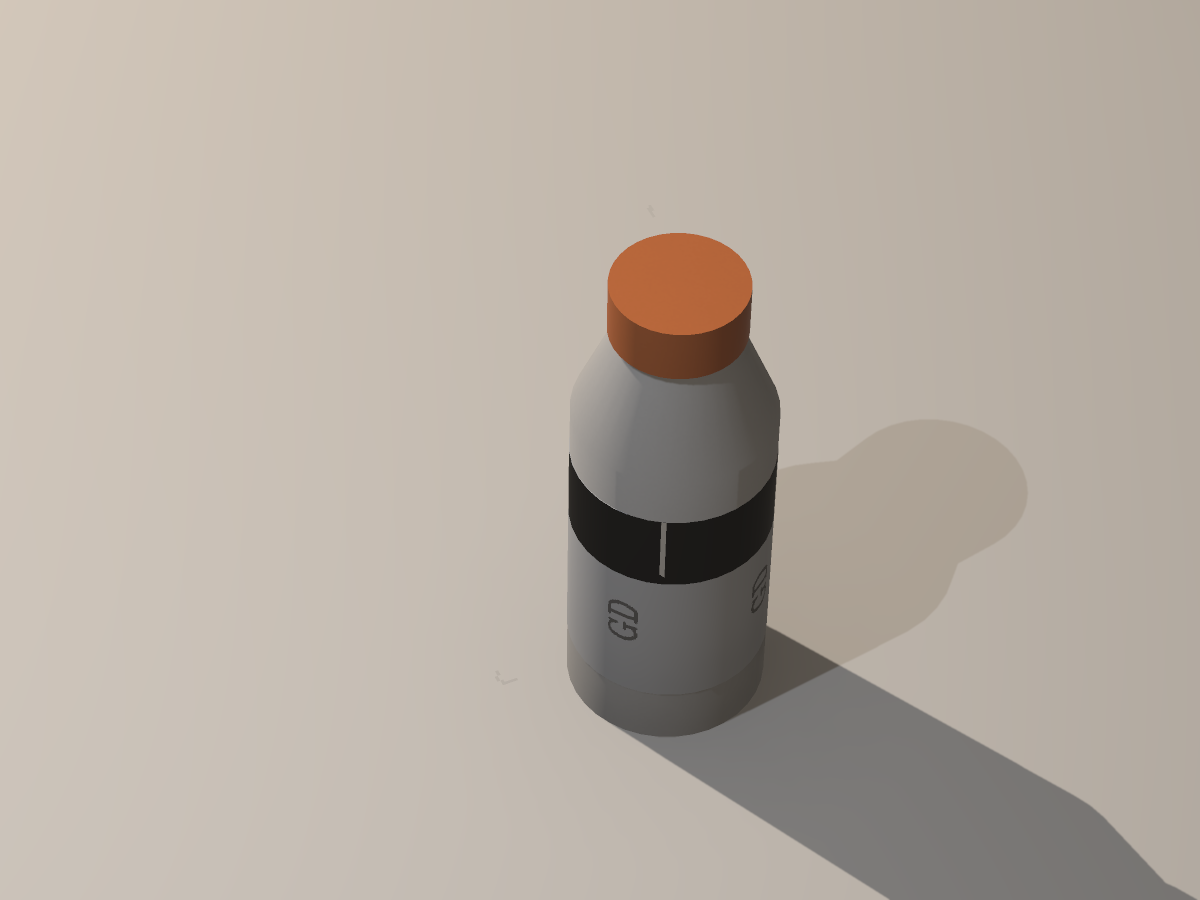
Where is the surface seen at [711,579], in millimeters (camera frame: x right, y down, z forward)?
(24, 28, 865)

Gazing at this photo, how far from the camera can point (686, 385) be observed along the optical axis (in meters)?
0.830

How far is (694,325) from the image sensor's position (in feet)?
2.690

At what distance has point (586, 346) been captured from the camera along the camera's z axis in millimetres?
985

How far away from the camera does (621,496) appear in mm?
848

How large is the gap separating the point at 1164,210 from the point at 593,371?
232 mm

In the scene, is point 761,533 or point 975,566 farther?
point 975,566

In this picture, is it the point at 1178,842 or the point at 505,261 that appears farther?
the point at 505,261

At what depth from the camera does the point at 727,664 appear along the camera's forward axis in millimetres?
890

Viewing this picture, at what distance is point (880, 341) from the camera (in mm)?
988

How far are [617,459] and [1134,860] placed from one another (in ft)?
0.489

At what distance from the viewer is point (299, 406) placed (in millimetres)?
970

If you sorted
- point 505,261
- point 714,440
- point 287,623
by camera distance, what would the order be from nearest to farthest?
point 714,440 < point 287,623 < point 505,261

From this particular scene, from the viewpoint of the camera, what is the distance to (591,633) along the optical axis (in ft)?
2.913

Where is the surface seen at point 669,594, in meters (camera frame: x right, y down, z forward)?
(0.015, 0.031, 0.866)

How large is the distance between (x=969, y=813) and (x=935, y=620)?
5.6 centimetres

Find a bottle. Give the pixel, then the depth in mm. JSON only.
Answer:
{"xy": [671, 494], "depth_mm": 842}

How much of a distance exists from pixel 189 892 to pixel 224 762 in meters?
0.036
